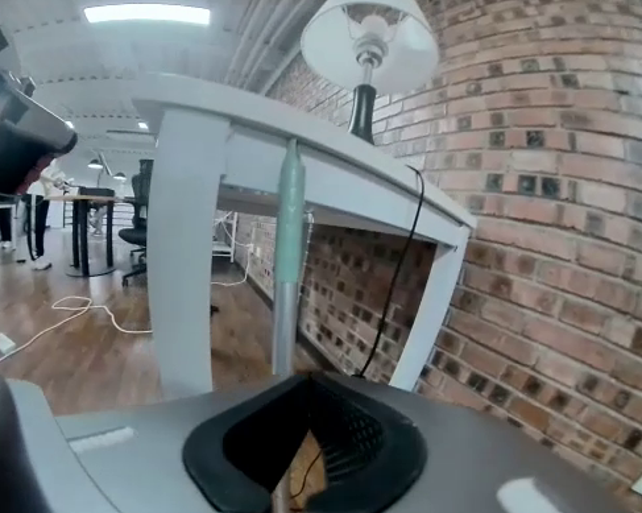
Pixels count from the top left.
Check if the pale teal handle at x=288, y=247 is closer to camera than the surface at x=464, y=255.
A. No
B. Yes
B.
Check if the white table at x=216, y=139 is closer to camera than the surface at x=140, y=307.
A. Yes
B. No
A.
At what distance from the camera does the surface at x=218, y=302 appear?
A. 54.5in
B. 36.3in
A.
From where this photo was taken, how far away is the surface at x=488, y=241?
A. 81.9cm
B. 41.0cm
B.
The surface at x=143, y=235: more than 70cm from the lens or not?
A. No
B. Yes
B.
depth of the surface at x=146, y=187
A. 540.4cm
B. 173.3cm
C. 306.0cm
B.
